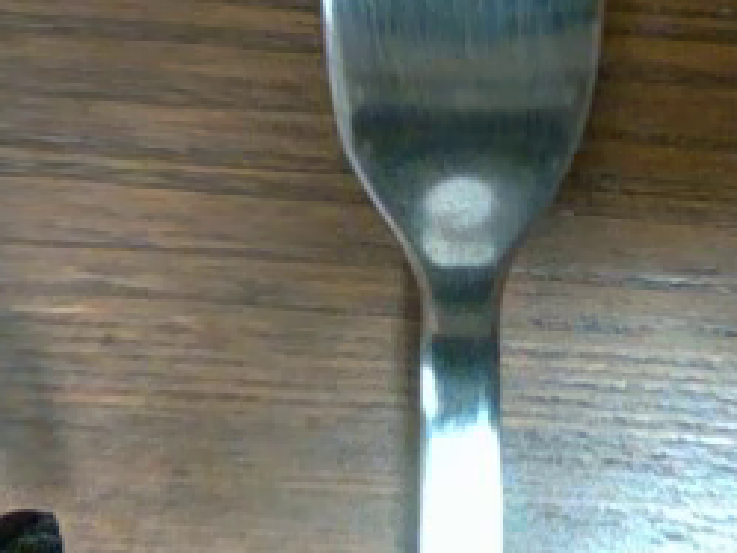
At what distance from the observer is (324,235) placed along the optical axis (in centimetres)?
10.0

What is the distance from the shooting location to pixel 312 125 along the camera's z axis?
9.6 cm

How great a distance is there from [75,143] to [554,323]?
52 millimetres

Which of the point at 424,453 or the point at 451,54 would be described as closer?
the point at 451,54

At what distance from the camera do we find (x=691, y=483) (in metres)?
0.105

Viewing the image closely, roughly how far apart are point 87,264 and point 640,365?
2.31 inches

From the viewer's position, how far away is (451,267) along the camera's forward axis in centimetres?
9.5

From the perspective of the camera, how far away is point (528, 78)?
0.086 m

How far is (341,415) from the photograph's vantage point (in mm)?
107

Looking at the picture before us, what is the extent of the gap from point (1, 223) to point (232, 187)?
0.024 m

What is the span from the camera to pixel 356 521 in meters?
0.111

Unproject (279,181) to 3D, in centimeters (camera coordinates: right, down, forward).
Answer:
(-0.8, -1.0, 9.9)

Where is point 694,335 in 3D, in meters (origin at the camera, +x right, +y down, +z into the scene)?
(0.035, 0.006, 0.099)

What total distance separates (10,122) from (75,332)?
23 millimetres

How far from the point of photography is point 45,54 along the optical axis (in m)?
0.097

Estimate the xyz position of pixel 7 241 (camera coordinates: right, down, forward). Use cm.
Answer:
(-3.6, -0.4, 10.4)

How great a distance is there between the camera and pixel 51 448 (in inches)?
4.42

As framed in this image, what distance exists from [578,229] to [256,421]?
41mm
